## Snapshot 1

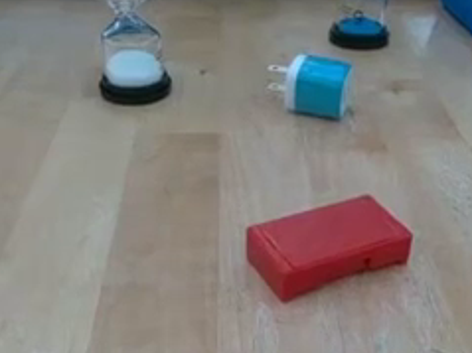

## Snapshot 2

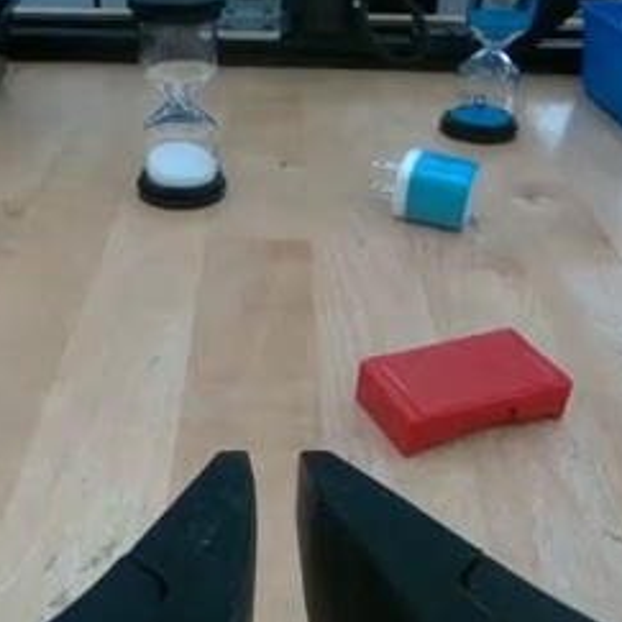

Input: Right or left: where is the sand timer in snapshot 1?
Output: left
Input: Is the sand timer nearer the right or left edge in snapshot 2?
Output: left
